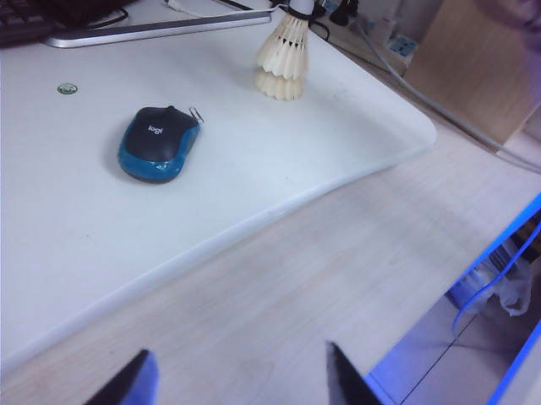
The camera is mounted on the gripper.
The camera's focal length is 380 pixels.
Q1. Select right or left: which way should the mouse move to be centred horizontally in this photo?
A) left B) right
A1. B

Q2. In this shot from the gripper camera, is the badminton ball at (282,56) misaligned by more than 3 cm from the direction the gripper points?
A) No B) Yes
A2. A

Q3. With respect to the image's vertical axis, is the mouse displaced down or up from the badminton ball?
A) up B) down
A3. B

